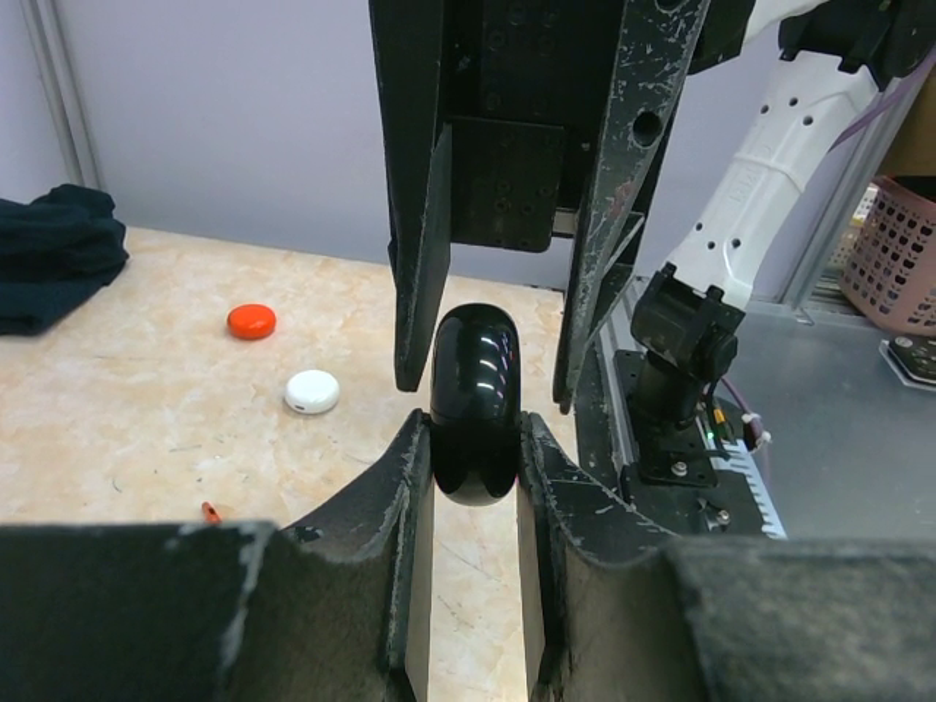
Operator: check: width of the white puck located at (310, 388) < 2cm?
Robot: no
